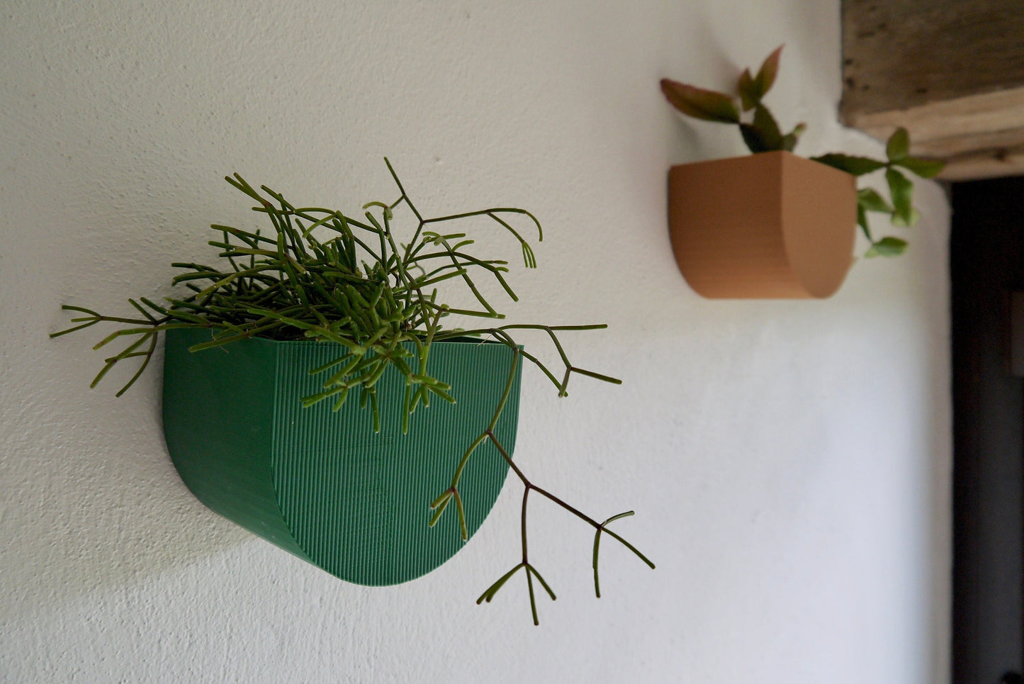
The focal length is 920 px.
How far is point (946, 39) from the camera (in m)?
0.845
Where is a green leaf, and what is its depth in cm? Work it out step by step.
Pixel: (701, 103)
Edge pixels: (662, 88), (738, 117)
Apparent size = √((738 − 662)² + (117 − 88)²) = 81 px
Real size ≈ 5.9 cm
Distance = focal length × real size ÷ apparent size = 920 × 5.9 ÷ 81 = 67.0 cm
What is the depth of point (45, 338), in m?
0.341
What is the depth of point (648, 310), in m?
0.641
